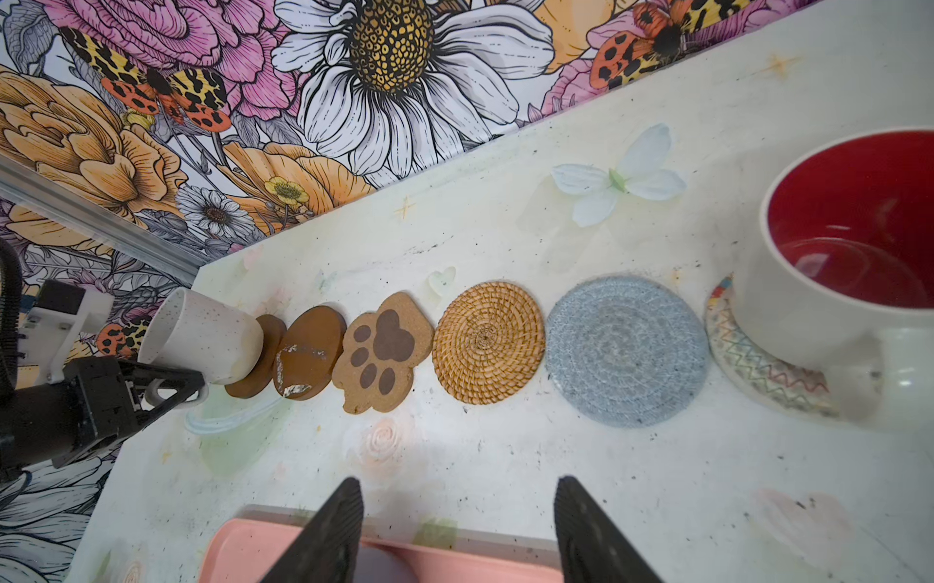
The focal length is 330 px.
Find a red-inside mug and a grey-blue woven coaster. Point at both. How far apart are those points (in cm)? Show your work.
Red-inside mug: at (815, 292), depth ≈ 13.3 cm
Grey-blue woven coaster: at (627, 355), depth ≈ 23.0 cm
Gap in the image plane ≈ 4.5 cm
Depth gap = 23.0 - 13.3 = 9.7 cm
Straight-line distance = sqrt(gap in the image plane^2 + depth gap^2) = sqrt(4.5^2 + 9.7^2) = 10.7 cm
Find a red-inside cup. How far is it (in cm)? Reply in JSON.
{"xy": [825, 241], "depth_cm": 18.6}
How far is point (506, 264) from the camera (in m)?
0.32
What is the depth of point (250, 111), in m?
0.41
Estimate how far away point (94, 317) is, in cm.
30.0
